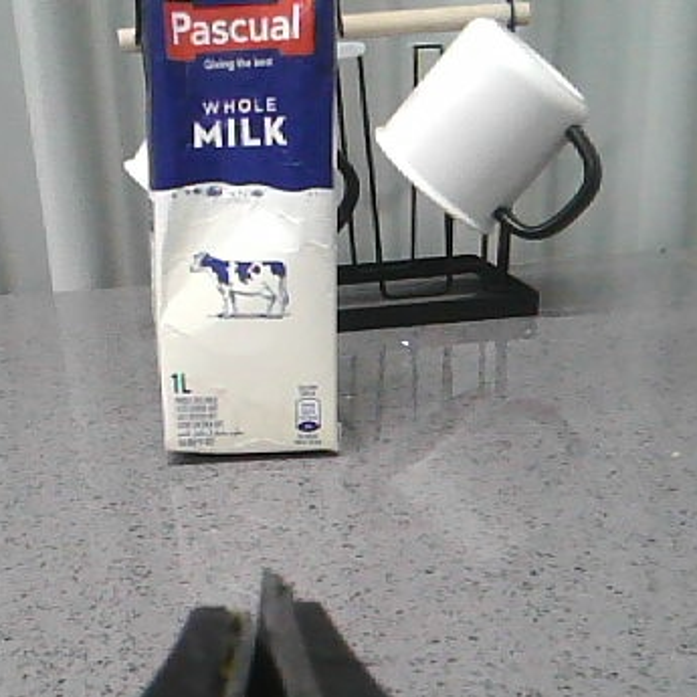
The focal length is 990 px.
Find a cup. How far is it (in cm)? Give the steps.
Pixel: (489, 112)
Opposite edges: (427, 77), (582, 210)
Size in pixels = sqrt((582 - 427)**2 + (210 - 77)**2) = 204 px
Real size ~ 11.4 cm
Distance from the camera = focal length * real size / size in pixels = 990 * 11.4 / 204 = 55.3 cm
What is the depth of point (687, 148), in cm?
75.9
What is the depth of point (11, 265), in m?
0.771
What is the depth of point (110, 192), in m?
0.746
